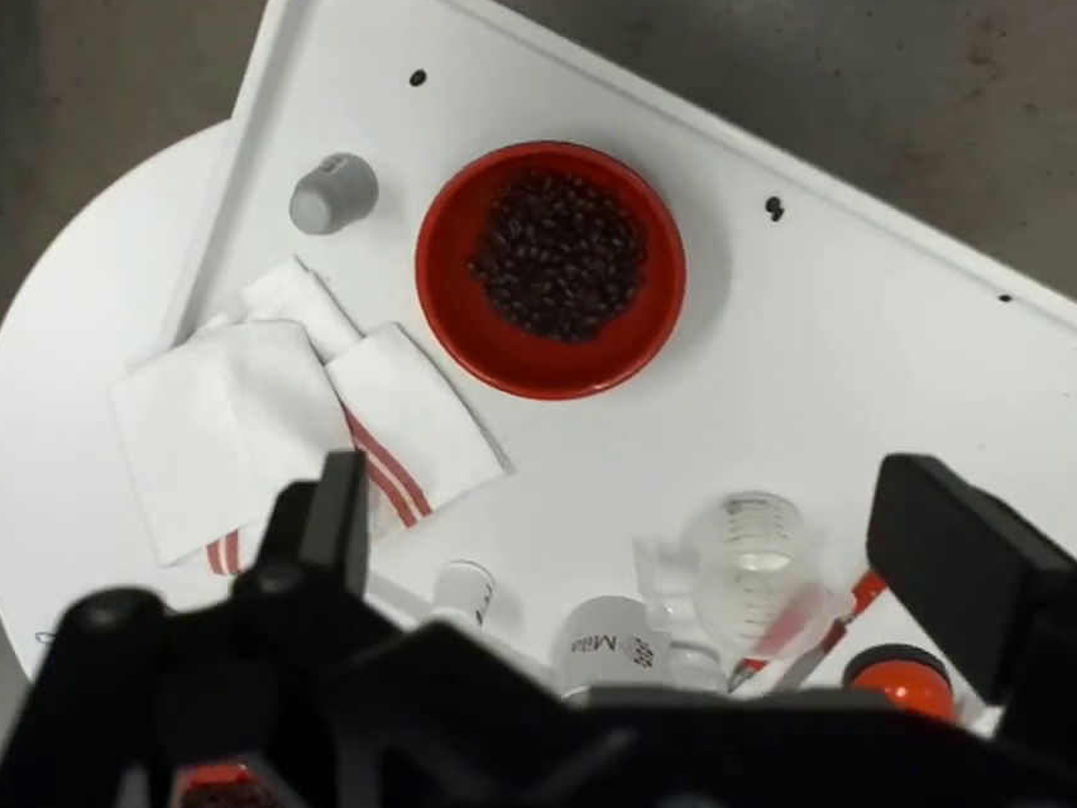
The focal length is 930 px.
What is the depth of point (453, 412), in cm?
66.6
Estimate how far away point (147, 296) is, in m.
0.720
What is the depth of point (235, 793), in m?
0.892
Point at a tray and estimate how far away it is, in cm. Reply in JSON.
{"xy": [870, 344], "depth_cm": 58.3}
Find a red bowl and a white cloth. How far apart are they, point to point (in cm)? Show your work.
Red bowl: at (544, 369), depth ≈ 60.5 cm
White cloth: at (273, 391), depth ≈ 64.8 cm
Offset across the image ≈ 18.5 cm
Depth offset = 64.8 - 60.5 = 4.3 cm
Distance = √(offset across the image² + depth offset²) = √(18.5² + 4.3²) = 19.0 cm
